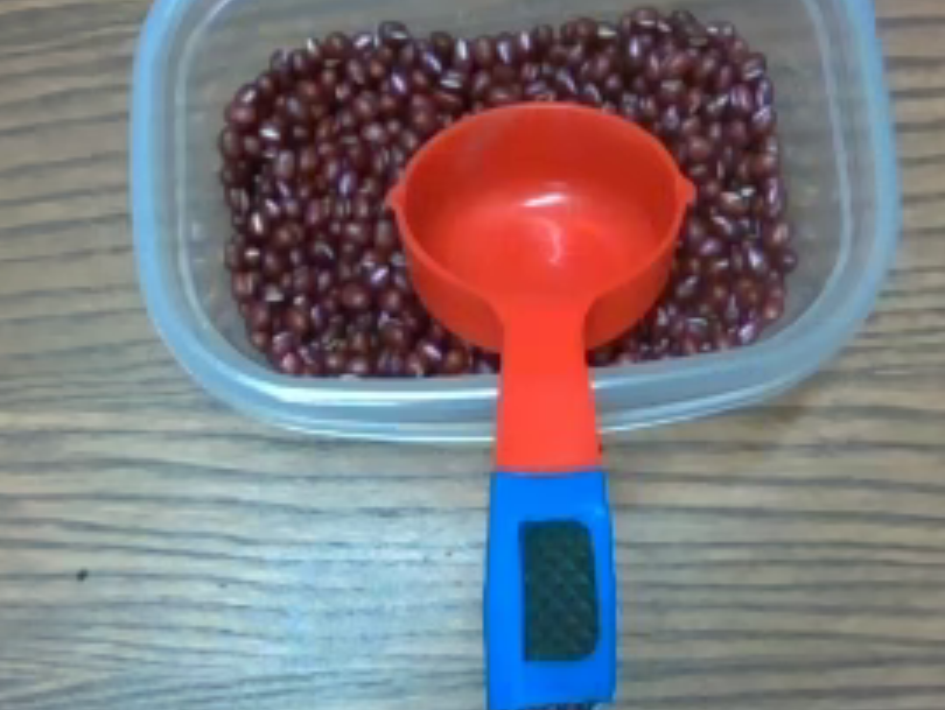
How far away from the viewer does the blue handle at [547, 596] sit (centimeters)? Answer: 20 cm
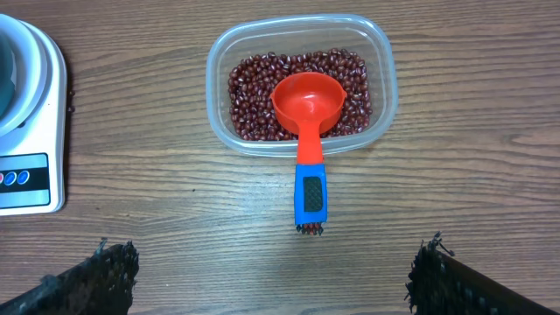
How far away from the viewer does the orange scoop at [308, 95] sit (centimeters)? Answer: 28 cm
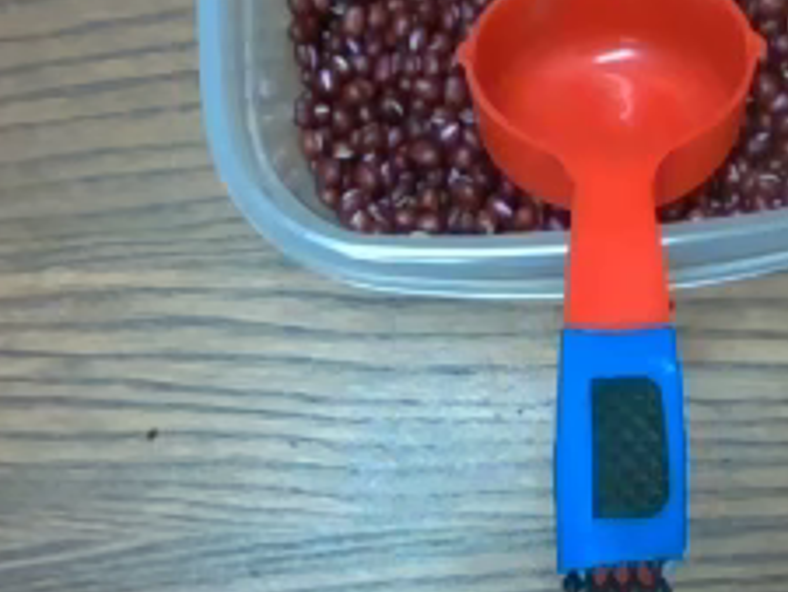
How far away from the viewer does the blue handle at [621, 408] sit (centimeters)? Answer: 20 cm
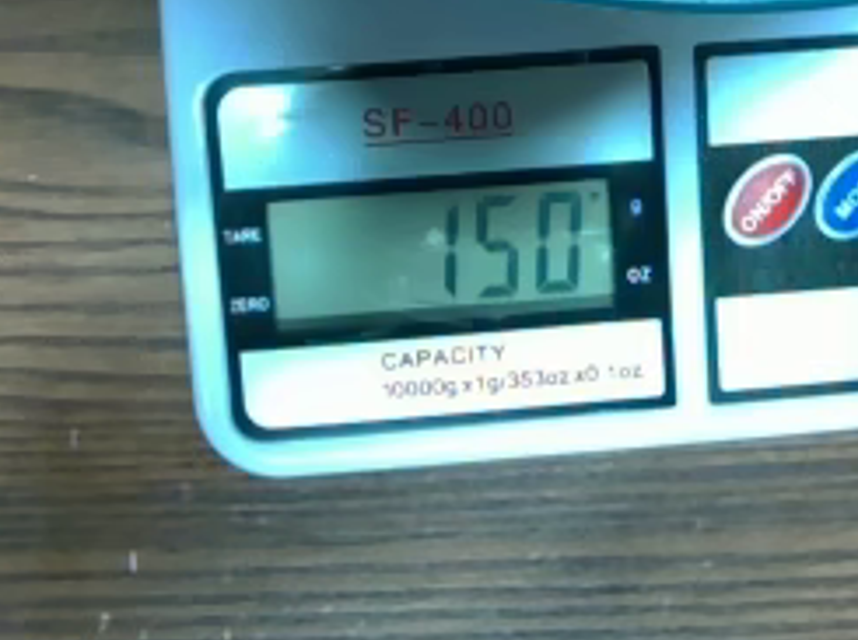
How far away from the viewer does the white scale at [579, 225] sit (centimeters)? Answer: 17 cm
